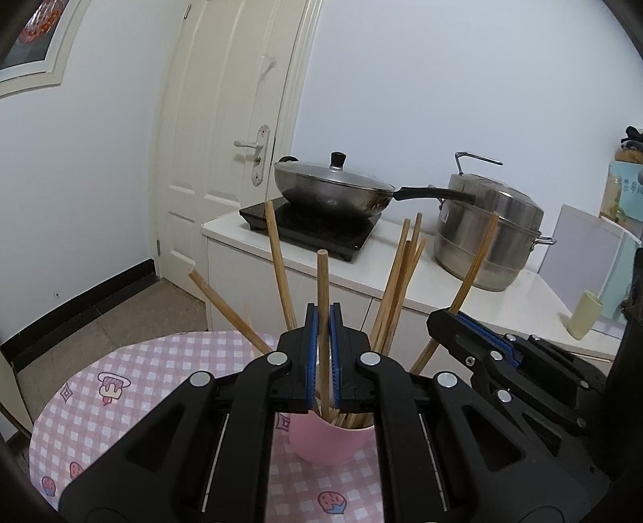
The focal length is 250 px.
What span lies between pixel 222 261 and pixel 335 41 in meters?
0.863

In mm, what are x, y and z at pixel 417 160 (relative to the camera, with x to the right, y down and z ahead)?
(315, -295, 760)

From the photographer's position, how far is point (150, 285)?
1.347m

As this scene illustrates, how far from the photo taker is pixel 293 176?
1.700 feet

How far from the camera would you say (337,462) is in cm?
18.0

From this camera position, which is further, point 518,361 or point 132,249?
point 132,249

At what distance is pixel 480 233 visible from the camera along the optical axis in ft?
1.504

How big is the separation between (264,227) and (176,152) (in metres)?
0.994

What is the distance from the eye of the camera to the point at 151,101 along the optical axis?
1002 millimetres

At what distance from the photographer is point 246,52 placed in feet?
2.621

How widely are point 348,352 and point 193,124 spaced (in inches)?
51.25

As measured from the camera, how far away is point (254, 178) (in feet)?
3.202

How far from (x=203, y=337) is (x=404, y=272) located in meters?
0.291

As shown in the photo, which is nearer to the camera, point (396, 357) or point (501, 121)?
point (396, 357)

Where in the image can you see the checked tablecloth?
(132, 373)

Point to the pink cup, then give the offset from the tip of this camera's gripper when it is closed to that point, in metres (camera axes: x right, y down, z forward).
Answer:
(329,442), offset (0.005, 0.121, 0.023)

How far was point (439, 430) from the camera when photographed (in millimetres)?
50

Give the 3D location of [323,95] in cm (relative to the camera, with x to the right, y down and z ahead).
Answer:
(-0.1, -55.5, 78.4)

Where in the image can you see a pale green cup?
(584, 309)
